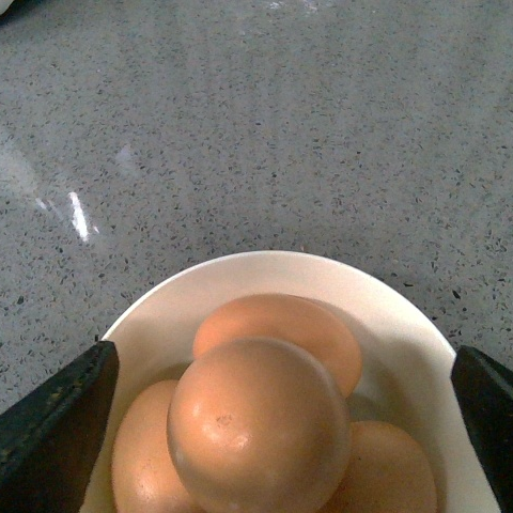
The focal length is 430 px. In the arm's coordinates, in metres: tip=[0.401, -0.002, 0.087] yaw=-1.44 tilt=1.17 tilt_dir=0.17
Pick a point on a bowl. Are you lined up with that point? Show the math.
Bowl: at (395, 340)
Spot straight below the gripper: (277, 357)
Offset right in the image ≈ 0.037 m
Offset up in the image ≈ 0.018 m
Image right, in the arm's axes = (cos(yaw), sin(yaw)) = (cos(-1.44), sin(-1.44)) = (0.130, -0.991)
Image up, in the arm's axes = (-sin(yaw), cos(yaw)) = (0.991, 0.130)
Move = offset right × image right + offset up × image up = 0.037 × (0.130, -0.991) + 0.018 × (0.991, 0.130) = (0.023, -0.034) m
Goal = tip + move = (0.401, -0.002) + (0.023, -0.034) = (0.424, -0.036) m
Distance to move = √(0.023² + (-0.034)²) = 0.041 m
Lined up (within 0.02 m)? 0.041 ≥ 0.02, so no
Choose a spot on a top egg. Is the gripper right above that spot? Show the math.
Top egg: at (257, 429)
Spot straight below the gripper: (277, 357)
Offset right in the image ≈ -0.005 m
Offset up in the image ≈ -0.020 m
Image right, in the arm's axes = (cos(yaw), sin(yaw)) = (cos(-1.44), sin(-1.44)) = (0.130, -0.991)
Image up, in the arm's axes = (-sin(yaw), cos(yaw)) = (0.991, 0.130)
Move = offset right × image right + offset up × image up = -0.005 × (0.130, -0.991) + (-0.020) × (0.991, 0.130) = (-0.020, 0.002) m
Goal = tip + move = (0.401, -0.002) + (-0.020, 0.002) = (0.381, 0.000) m
Distance to move = √((-0.020)² + 0.002²) = 0.02010 m
Lined up (within 0.02 m)? 0.02010 ≥ 0.02, so no
